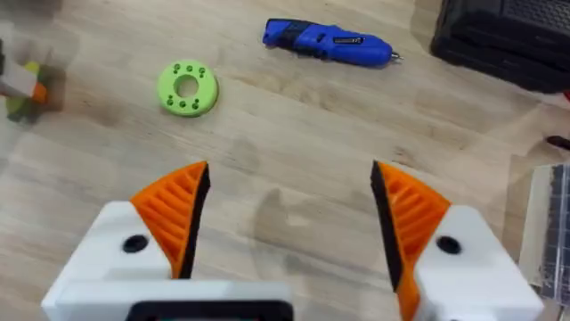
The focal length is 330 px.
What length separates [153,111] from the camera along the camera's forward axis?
512 millimetres

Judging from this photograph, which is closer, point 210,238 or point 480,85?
point 210,238

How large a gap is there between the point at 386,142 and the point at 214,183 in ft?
0.93

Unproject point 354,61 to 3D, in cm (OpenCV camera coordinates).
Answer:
(10.5, -15.3, 52.6)

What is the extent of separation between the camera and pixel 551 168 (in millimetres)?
502

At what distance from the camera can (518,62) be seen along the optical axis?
0.50 meters

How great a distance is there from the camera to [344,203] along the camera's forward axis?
0.51 m

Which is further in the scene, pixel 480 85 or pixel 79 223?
pixel 480 85

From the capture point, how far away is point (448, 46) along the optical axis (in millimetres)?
521

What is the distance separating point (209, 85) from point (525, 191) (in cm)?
53.7

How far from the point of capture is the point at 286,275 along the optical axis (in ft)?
1.61

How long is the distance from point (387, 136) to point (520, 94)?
0.813 ft

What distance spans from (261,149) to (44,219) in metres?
0.34

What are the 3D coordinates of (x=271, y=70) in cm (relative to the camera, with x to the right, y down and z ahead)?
(-2.9, -13.9, 53.4)

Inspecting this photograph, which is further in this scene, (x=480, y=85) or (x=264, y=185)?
(x=480, y=85)

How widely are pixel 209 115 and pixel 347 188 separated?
9.74 inches

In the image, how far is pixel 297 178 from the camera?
512 mm

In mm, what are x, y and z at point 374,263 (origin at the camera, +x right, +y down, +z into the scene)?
(132, 166, 502)

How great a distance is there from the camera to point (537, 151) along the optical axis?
1.786ft

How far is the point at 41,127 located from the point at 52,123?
0.02m

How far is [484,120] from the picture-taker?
0.55 metres
